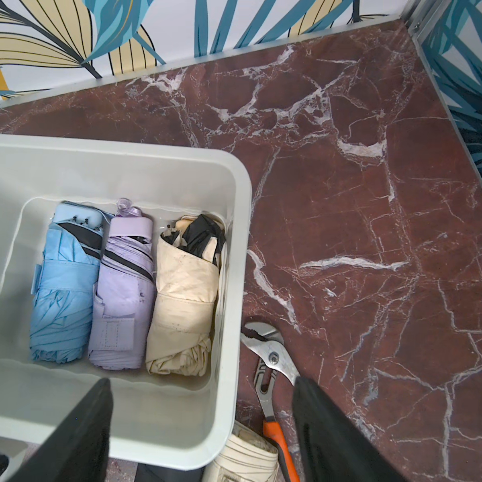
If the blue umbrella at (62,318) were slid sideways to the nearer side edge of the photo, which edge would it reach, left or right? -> left
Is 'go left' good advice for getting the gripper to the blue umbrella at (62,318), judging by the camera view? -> yes
